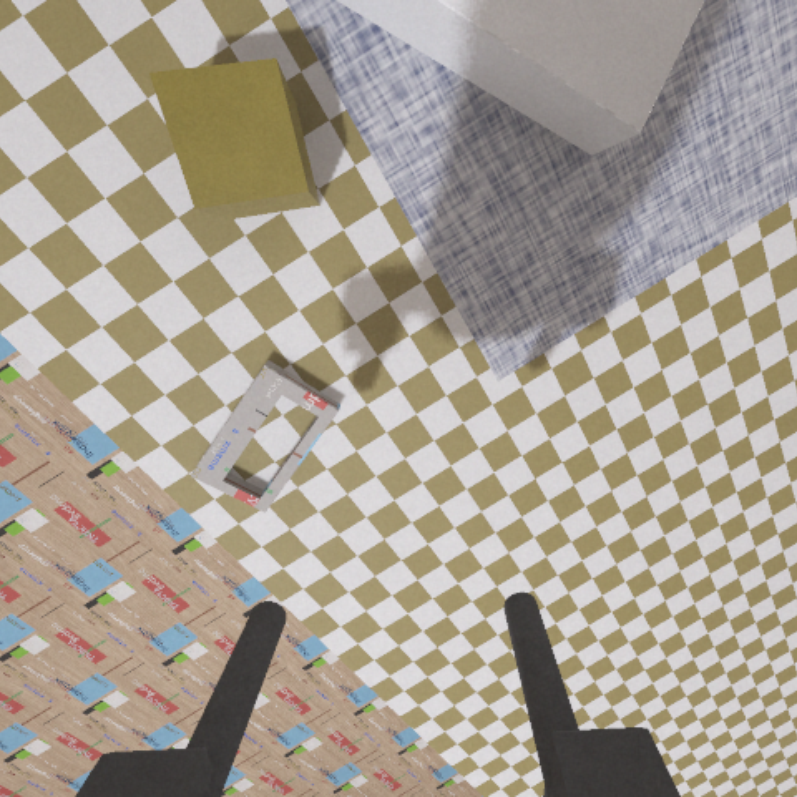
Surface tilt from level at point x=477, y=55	90°
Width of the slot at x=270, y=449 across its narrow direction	2 cm
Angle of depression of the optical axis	71°
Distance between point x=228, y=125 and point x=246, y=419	11 cm
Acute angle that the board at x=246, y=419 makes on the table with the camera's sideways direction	54°
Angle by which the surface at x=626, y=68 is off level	0°
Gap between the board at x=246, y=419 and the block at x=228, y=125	6 cm
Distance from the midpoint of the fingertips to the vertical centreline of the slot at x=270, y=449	6 cm
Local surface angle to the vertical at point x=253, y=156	90°
